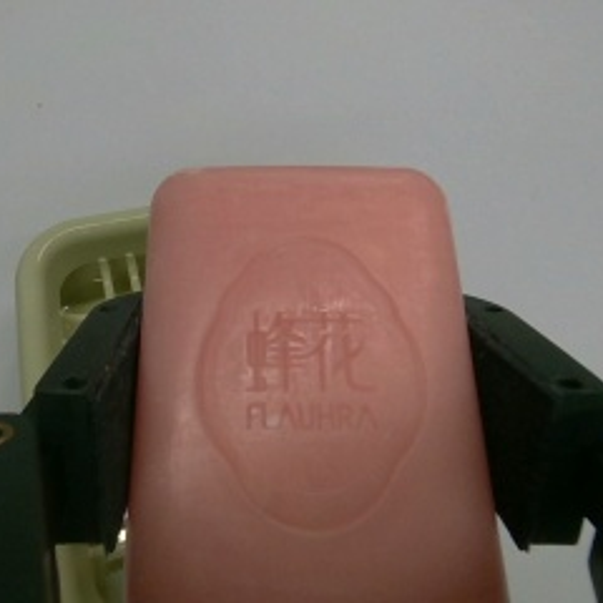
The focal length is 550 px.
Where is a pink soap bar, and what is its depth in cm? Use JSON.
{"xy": [312, 496], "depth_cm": 6.6}
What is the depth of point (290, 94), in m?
0.244
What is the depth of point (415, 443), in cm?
6.9
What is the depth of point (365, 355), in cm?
7.2
